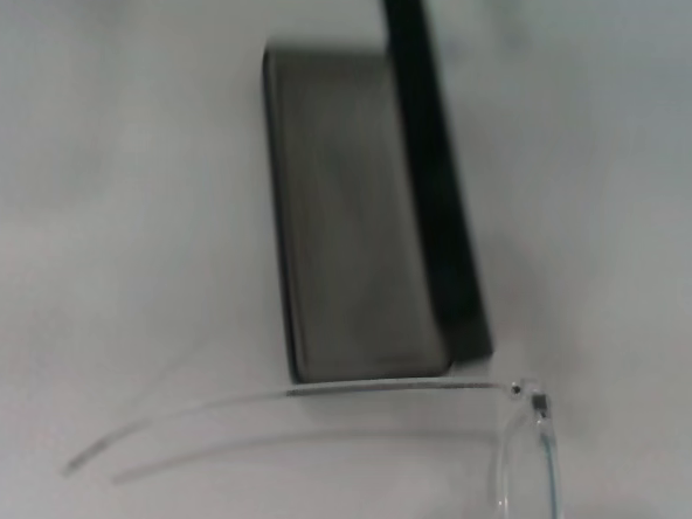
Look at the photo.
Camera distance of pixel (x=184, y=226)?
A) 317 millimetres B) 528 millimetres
A)
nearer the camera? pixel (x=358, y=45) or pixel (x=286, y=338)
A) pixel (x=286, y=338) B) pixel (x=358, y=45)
A)
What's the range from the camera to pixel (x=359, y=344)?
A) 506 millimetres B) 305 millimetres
B)
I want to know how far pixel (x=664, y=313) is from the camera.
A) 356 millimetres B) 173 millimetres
A)
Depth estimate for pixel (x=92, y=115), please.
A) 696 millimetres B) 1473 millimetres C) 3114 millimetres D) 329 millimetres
D)
